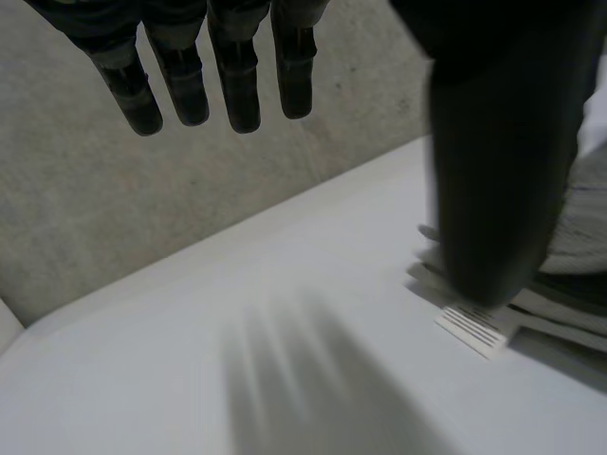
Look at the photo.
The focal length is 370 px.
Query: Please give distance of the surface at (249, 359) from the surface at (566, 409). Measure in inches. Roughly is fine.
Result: 9in.
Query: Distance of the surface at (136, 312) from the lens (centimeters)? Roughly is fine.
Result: 50cm.
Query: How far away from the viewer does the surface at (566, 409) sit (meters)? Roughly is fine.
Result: 0.18m.
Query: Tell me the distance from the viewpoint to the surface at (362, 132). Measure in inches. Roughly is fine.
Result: 28in.
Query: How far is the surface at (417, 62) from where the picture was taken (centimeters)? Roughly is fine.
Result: 70cm.
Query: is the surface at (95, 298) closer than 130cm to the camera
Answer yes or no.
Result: Yes.
